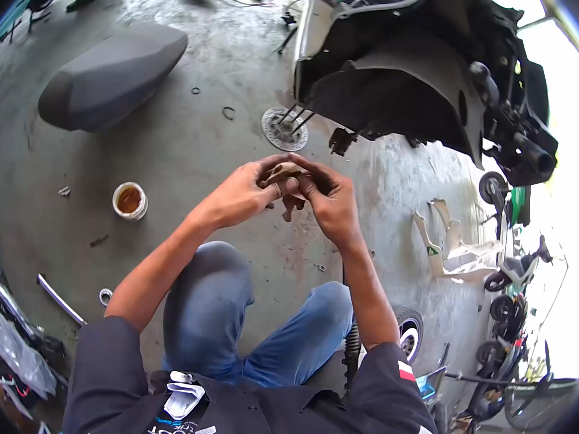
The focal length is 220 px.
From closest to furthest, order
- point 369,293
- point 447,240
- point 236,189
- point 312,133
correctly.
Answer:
1. point 236,189
2. point 369,293
3. point 312,133
4. point 447,240

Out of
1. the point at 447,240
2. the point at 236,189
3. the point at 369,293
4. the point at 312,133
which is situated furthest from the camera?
the point at 447,240

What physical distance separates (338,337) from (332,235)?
339 mm

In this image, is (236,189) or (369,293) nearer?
(236,189)

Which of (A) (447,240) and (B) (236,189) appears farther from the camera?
(A) (447,240)

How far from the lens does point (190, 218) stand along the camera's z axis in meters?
0.267

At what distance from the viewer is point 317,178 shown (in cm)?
32.1

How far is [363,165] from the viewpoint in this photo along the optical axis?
3.621 ft

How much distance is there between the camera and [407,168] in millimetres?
1322

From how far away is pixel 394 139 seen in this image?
4.232 feet

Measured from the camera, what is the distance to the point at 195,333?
299mm

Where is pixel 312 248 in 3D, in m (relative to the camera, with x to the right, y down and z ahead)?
(0.089, 0.123, 0.865)

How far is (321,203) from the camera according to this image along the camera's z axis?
0.310 m

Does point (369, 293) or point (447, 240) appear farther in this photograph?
point (447, 240)

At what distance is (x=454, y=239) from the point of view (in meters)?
1.352

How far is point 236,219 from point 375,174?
1045mm

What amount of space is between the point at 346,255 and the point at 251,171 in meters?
0.186

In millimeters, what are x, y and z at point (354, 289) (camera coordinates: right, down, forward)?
(111, 121, 351)

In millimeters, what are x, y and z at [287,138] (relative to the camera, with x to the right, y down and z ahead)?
(-6, -321, 882)

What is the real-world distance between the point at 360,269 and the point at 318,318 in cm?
24.3

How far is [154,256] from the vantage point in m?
0.258

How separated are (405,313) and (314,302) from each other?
0.815 m

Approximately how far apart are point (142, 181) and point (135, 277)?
0.492 m
